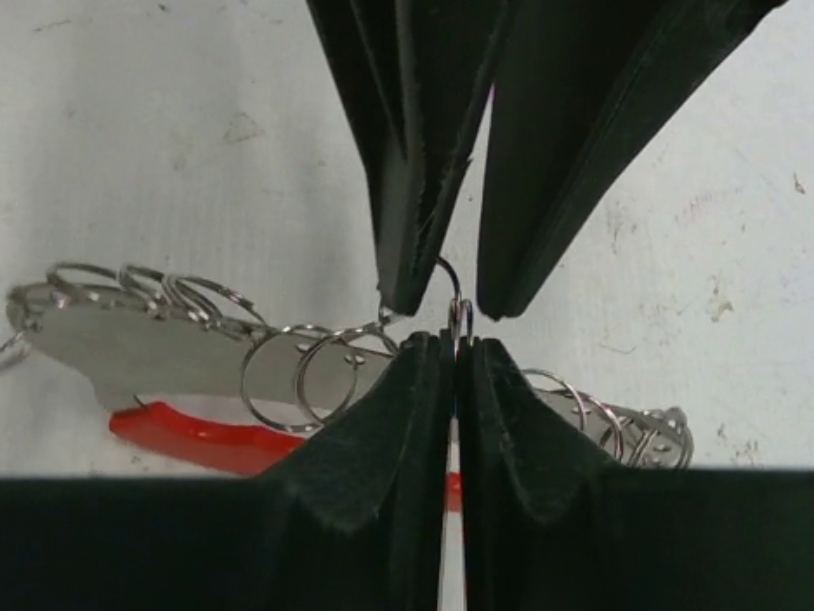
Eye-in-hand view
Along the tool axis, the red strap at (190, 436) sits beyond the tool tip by 1.3 centimetres.
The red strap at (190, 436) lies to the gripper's left.
